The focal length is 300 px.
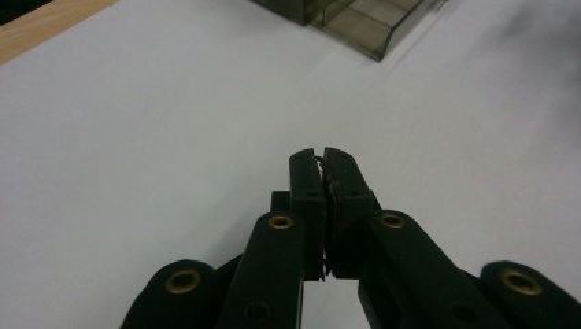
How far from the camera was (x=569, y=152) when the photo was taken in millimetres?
205

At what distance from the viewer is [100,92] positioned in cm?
23.8

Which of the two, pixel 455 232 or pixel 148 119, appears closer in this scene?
pixel 455 232

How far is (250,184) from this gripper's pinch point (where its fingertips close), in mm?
91

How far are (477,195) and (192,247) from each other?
182 millimetres

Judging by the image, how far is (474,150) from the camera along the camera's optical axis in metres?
0.208

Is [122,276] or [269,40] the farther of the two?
[269,40]

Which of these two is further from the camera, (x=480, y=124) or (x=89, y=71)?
(x=89, y=71)

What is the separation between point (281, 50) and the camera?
0.261 metres

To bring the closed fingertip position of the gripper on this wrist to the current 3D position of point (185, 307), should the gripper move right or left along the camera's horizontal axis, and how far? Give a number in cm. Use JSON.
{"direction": "left", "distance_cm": 2.8}

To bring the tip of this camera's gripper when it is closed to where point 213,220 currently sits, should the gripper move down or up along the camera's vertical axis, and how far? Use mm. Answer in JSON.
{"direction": "down", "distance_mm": 27}

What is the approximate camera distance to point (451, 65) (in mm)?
249

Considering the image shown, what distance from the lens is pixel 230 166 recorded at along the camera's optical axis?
203 millimetres

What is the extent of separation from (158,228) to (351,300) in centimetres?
12.1

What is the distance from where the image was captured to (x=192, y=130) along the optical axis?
0.218 m

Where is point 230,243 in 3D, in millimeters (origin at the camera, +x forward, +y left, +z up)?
(177, 36, -47)

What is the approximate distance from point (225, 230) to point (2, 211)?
145mm

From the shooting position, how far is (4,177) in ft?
0.659

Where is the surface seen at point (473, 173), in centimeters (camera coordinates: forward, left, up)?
(19.8, -12.3, -0.6)

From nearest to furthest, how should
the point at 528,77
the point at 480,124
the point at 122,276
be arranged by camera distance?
the point at 122,276 < the point at 480,124 < the point at 528,77

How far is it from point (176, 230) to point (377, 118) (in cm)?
16.0

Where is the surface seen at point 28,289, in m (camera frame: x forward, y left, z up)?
(0.166, 0.147, -0.070)

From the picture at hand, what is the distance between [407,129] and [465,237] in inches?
3.24

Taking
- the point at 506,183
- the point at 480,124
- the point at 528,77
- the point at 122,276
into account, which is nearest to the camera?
the point at 122,276

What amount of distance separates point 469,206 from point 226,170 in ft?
0.520

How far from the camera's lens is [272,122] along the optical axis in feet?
0.727

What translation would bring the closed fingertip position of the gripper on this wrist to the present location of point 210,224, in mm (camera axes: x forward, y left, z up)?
(70, 59, -29)
